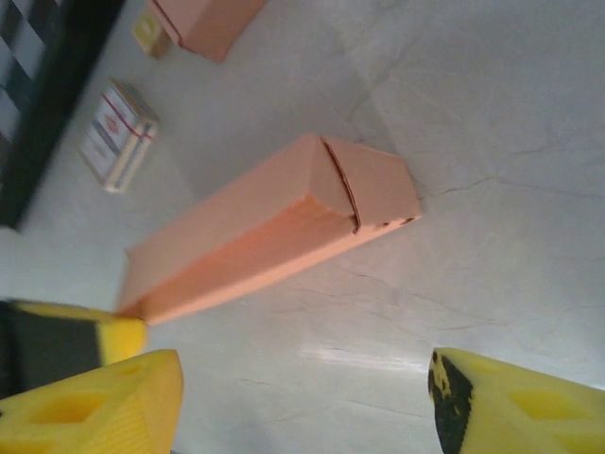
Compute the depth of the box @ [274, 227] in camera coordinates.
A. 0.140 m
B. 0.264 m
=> A. 0.140 m
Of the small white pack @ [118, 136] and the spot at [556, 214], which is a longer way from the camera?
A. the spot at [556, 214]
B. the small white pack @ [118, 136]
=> B. the small white pack @ [118, 136]
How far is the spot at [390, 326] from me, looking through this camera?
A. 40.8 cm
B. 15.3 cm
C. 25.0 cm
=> C. 25.0 cm
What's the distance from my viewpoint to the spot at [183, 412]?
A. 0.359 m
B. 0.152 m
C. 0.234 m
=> A. 0.359 m
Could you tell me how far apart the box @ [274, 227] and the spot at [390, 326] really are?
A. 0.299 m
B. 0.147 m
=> B. 0.147 m
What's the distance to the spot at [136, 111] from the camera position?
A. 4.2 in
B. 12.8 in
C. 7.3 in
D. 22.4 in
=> B. 12.8 in
